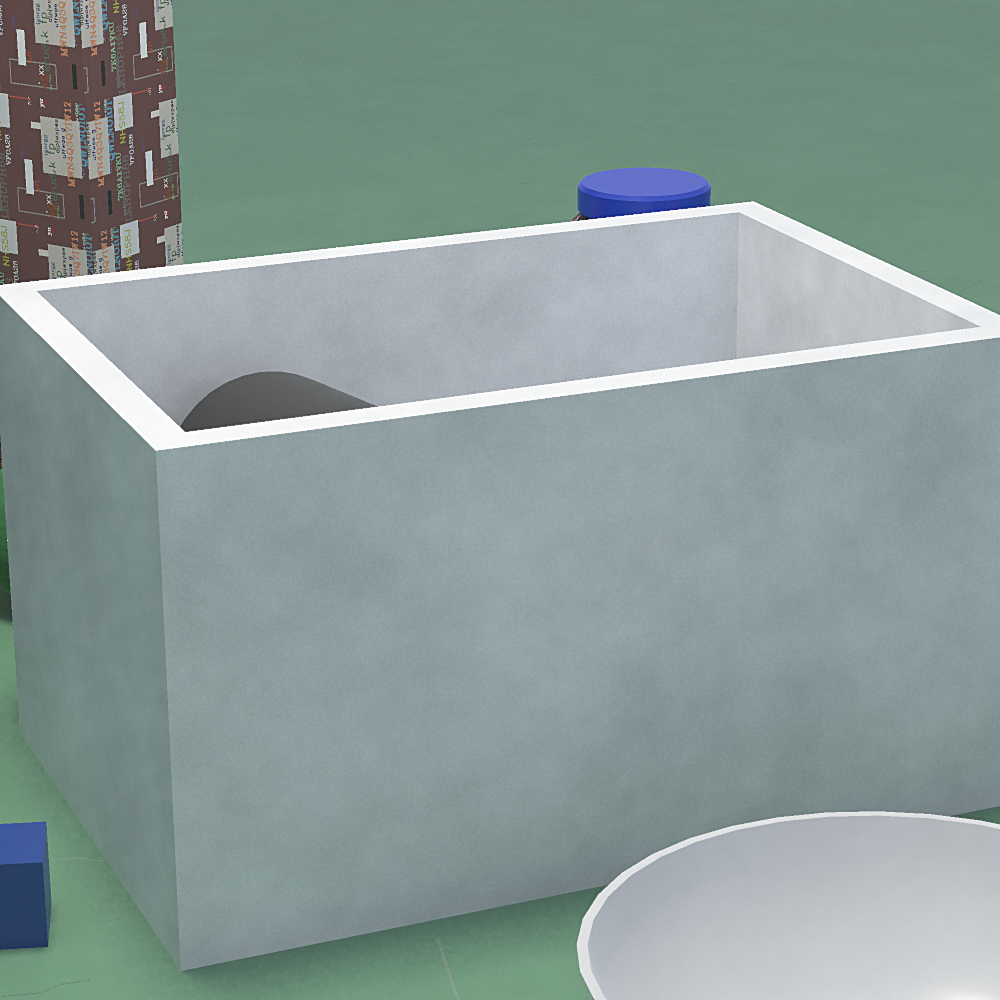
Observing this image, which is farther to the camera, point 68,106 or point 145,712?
point 68,106

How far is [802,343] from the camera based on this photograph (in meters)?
1.10

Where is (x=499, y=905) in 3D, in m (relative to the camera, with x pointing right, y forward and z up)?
(0.000, 0.960, -0.131)

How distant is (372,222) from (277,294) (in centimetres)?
76.1

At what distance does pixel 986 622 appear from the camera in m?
1.00

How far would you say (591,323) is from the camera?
1122 millimetres

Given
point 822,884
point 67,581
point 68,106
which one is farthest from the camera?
point 68,106

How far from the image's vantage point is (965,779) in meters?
1.02

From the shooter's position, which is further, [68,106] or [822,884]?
[68,106]

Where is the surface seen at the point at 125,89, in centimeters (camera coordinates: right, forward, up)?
(-15.5, 123.2, 17.0)

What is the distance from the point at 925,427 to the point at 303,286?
239 mm

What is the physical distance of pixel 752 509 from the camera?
0.95m

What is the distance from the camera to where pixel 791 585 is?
967 mm

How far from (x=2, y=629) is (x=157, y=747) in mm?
298

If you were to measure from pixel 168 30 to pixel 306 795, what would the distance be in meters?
0.45

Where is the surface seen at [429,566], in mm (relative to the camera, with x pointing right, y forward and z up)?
(-22, 912, -20)

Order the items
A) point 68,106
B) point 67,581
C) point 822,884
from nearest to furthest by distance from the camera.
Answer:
point 822,884, point 67,581, point 68,106

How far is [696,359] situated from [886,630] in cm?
19.3

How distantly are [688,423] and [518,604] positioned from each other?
7.8 cm

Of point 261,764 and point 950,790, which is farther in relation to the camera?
point 950,790

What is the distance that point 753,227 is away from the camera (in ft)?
3.69

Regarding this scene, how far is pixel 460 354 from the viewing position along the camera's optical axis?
1104 mm

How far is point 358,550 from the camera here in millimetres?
901
